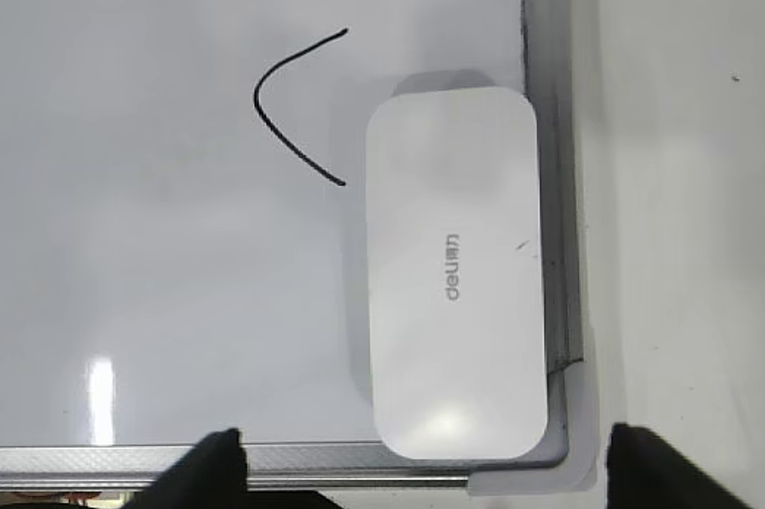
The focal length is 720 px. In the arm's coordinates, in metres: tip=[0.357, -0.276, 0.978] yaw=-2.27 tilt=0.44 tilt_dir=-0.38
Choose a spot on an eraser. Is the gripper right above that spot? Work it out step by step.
Eraser: at (460, 316)
Where the gripper would land: (469, 396)
Gap right in the image ≈ -0.003 m
Gap up in the image ≈ 0.026 m
Image right, in the arm's axes = (cos(yaw), sin(yaw)) = (cos(-2.27), sin(-2.27)) = (-0.644, -0.765)
Image up, in the arm's axes = (-sin(yaw), cos(yaw)) = (0.765, -0.644)
Move = gap right * image right + gap up * image up = -0.003 * (-0.644, -0.765) + 0.026 * (0.765, -0.644) = (0.022, -0.014) m
Goal = tip + move = (0.357, -0.276) + (0.022, -0.014) = (0.379, -0.290) m
Length of the move = sqrt(0.022^2 + (-0.014)^2) = 0.026 m
Lined up (within 0.02 m)? 0.026 >= 0.02, so no
